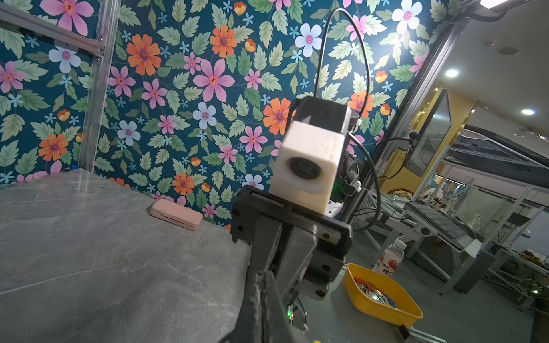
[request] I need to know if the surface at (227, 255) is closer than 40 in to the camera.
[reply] yes
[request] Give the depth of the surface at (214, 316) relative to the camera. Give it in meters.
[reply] approximately 0.437 m
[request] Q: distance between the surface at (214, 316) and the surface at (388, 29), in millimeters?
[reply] approximately 900 mm
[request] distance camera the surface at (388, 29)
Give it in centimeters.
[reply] approximately 60.0 cm
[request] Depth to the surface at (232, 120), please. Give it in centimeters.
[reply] approximately 70.0 cm
